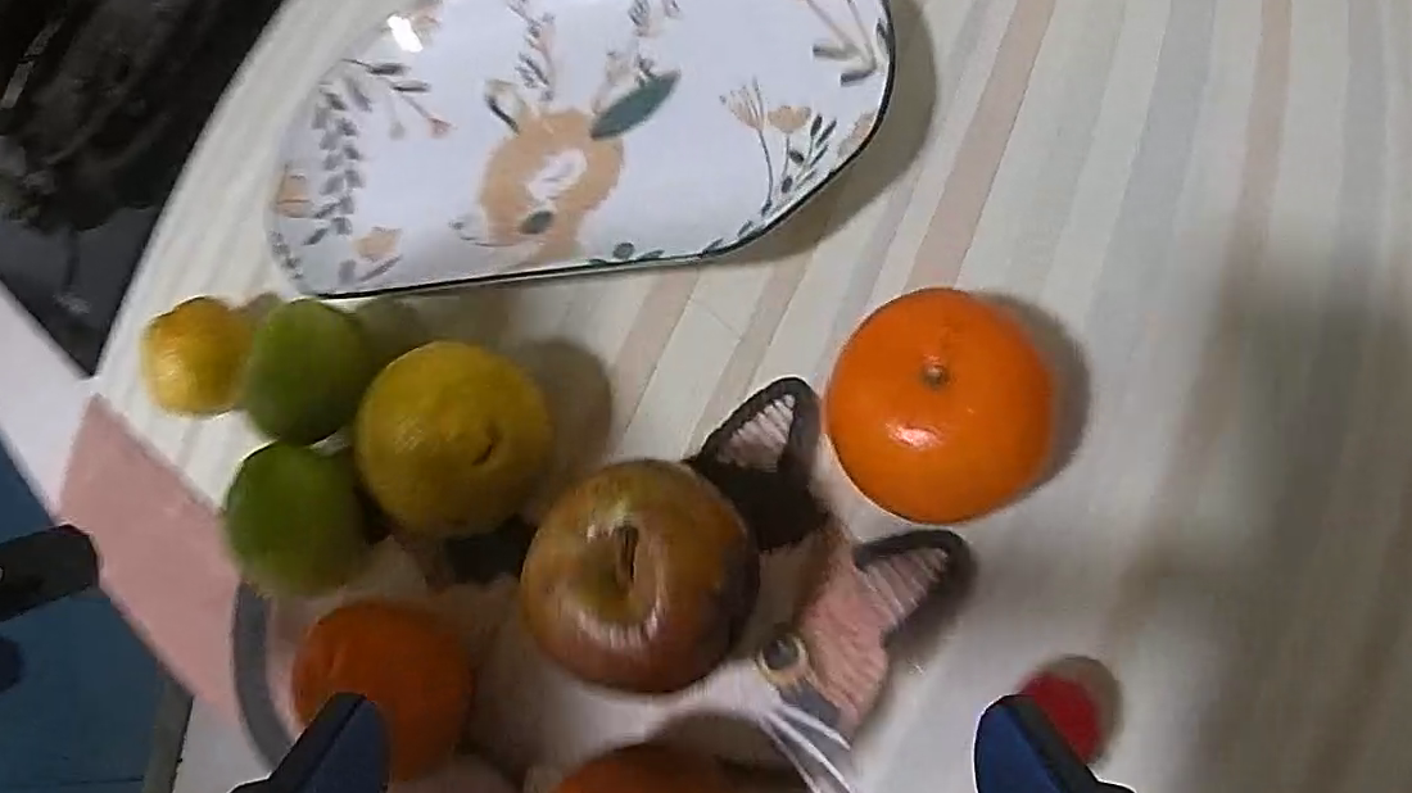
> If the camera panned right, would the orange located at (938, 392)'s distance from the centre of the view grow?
no
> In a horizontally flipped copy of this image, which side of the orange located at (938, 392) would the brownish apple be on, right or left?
right
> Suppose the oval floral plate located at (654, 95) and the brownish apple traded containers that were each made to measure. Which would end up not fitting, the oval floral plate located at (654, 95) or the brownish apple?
the oval floral plate
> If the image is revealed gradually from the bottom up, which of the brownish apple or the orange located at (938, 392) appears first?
the brownish apple
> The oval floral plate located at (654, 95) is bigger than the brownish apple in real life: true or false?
true
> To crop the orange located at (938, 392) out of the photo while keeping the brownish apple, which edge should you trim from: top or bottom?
top
